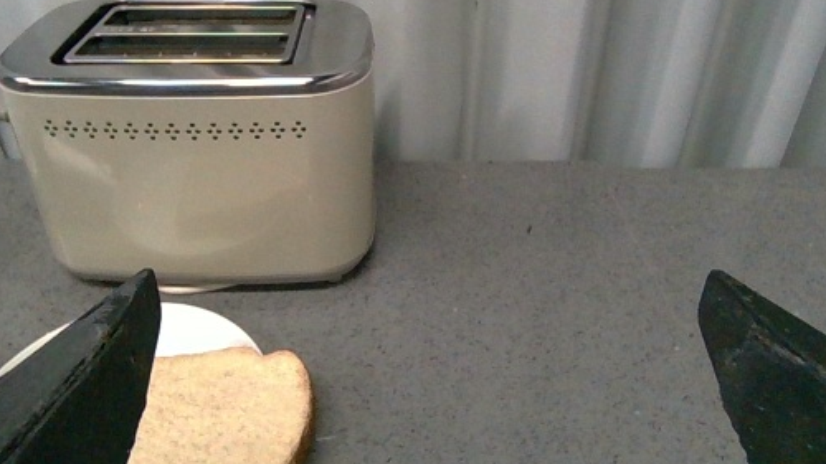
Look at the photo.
**The bread - right of the hand or not? (yes/no)**
no

**The toaster - right of the hand or not? (yes/no)**
no

**how far is the bread in front of gripper along the direction its pointing
In cm, please.**
16.9

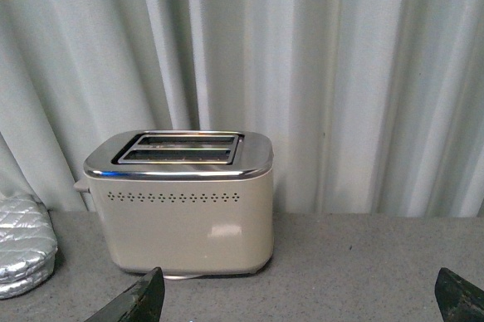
**The toaster - right of the hand or not? (yes/no)**
no

**how far is the toaster in front of gripper along the direction its pointing
In cm, please.**
29.1

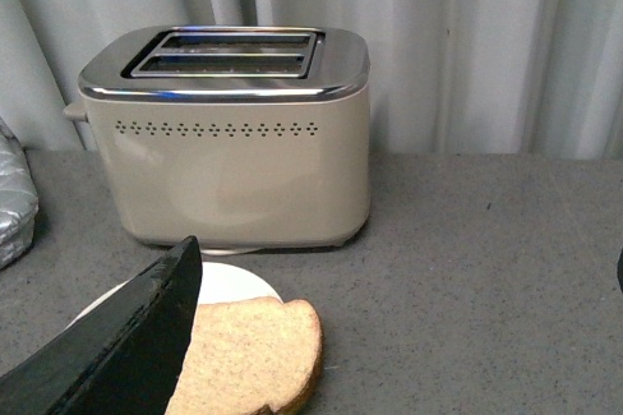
**The toaster - right of the hand or not? (yes/no)**
no

**how far is the toaster in front of gripper along the direction its pointing
In cm, please.**
29.2

